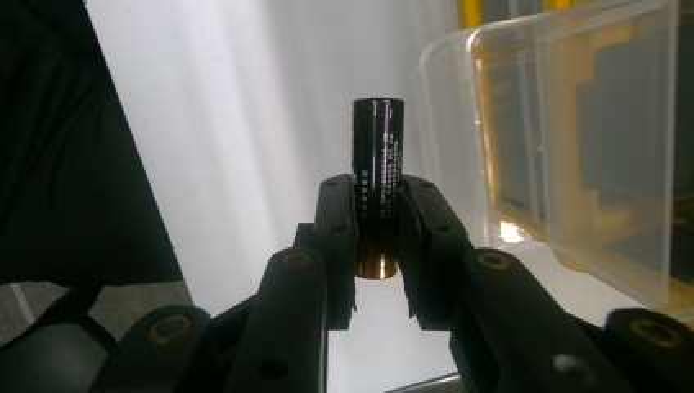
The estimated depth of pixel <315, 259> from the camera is 7.4 cm.
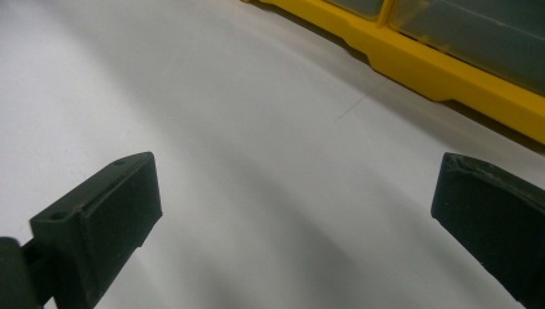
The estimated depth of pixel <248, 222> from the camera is 13.0 cm.
